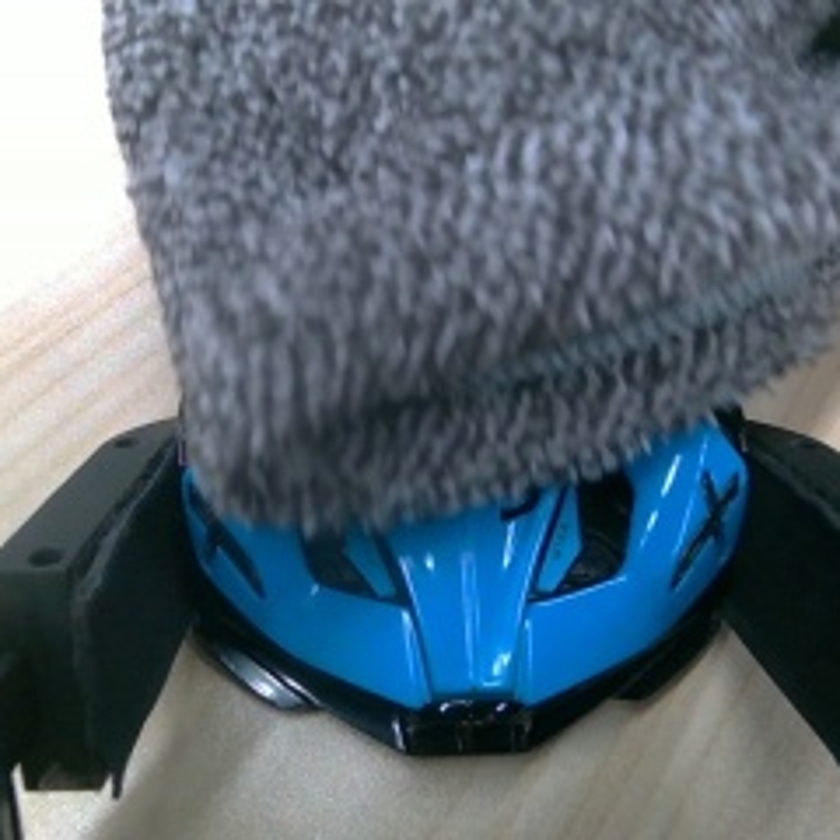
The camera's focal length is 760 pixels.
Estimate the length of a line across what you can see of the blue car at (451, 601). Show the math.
True size ≈ 5.6 cm
Opposite edges: (198, 625), (718, 576)
Size in the image = √((718 − 198)² + (625 − 576)²) = 522 px
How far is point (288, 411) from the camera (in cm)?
6.3
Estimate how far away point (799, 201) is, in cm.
7.4
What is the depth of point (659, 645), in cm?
7.8
